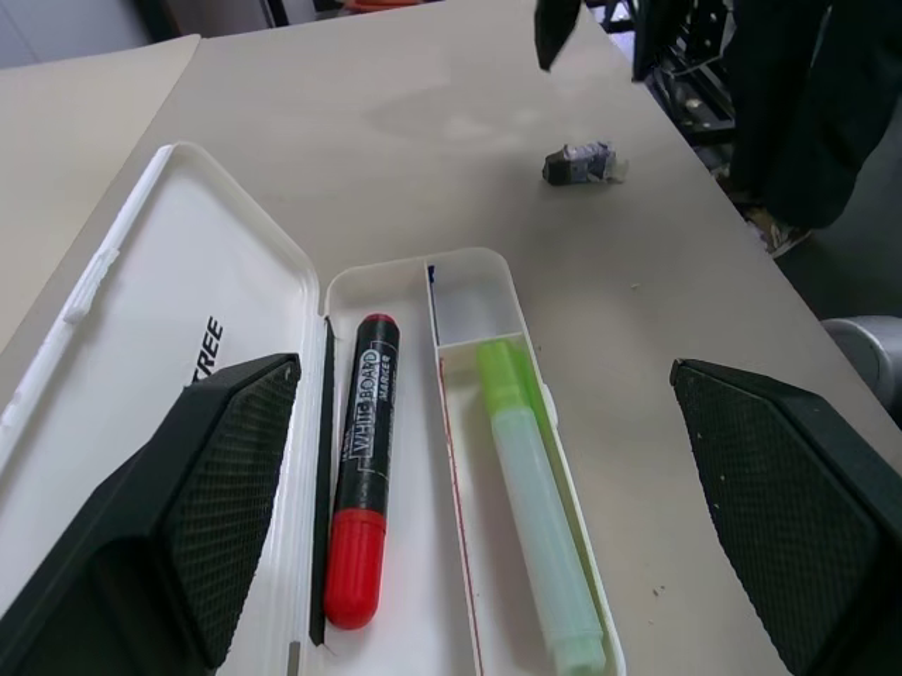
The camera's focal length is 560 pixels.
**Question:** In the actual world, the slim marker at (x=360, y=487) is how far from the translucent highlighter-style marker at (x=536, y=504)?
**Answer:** 5.9 cm.

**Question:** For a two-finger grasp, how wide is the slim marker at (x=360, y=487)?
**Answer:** 1.6 cm.

